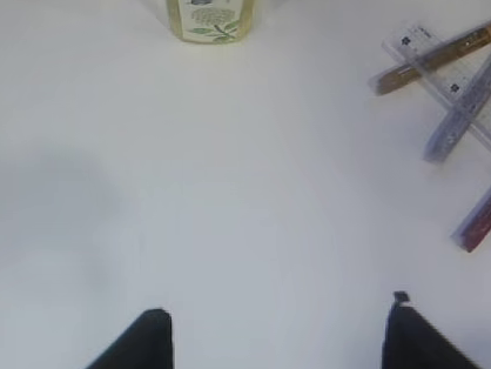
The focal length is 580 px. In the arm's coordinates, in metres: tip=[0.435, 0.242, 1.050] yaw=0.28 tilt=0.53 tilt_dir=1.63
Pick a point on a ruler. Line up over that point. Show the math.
Ruler: pixel (479, 112)
Where the gripper would land: (221, 305)
Gap right in the image ≈ 0.195 m
Gap up in the image ≈ 0.146 m
Image right, in the arm's axes = (cos(yaw), sin(yaw)) = (cos(0.28), sin(0.28)) = (0.961, 0.276)
Image up, in the arm's axes = (-sin(yaw), cos(yaw)) = (-0.276, 0.961)
Move = gap right * image right + gap up * image up = 0.195 * (0.961, 0.276) + 0.146 * (-0.276, 0.961) = (0.147, 0.194) m
New position = tip + move = (0.435, 0.242) + (0.147, 0.194) = (0.582, 0.436) m
Length of the move = sqrt(0.147^2 + 0.194^2) = 0.243 m
Already lined up (within 0.02 m)? 0.243 >= 0.02, so no
